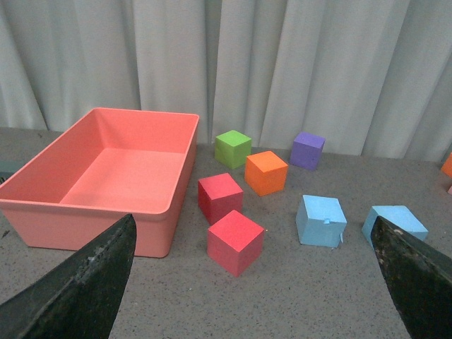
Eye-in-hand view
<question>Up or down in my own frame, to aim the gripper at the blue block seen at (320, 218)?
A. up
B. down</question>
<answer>B</answer>
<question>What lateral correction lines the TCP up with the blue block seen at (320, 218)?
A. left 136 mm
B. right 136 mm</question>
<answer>B</answer>
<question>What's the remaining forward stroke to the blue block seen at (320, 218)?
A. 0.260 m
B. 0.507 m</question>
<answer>A</answer>
